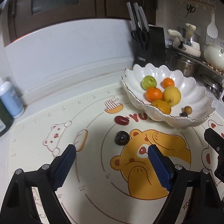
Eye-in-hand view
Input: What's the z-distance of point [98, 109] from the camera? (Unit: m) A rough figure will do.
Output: 0.28 m
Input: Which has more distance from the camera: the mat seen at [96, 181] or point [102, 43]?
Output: Point [102, 43]
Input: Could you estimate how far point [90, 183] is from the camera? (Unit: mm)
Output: 148 mm
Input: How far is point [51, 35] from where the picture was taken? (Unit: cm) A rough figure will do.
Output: 24 cm
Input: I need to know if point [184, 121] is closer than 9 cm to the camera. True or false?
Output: False
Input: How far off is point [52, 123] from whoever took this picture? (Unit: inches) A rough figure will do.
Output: 10 in
